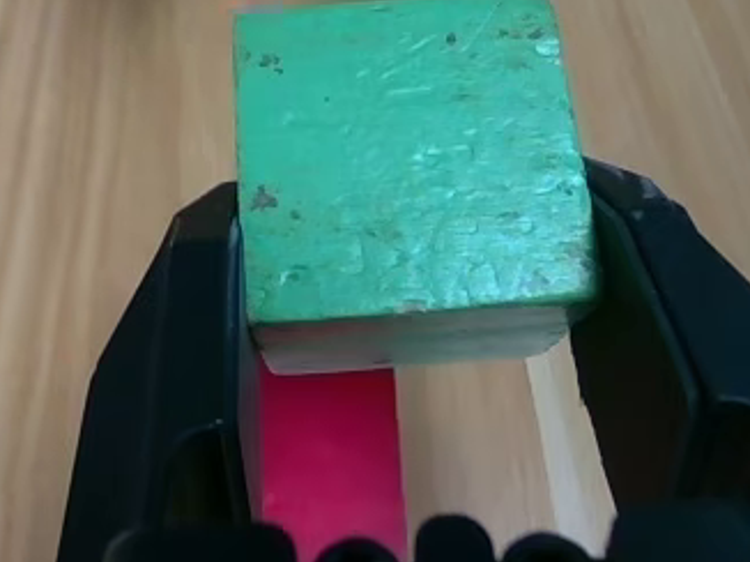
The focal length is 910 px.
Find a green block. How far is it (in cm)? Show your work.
Position in the image: (412, 194)
Opposite edges: (240, 194), (582, 168)
Apparent size = sqrt((582 - 240)^2 + (194 - 168)^2) = 343 px
Real size: about 4.0 cm
Depth = focal length * real size / apparent size = 910 * 4.0 / 343 = 10.6 cm
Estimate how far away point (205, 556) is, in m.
0.062
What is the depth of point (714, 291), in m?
0.091
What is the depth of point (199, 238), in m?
0.104
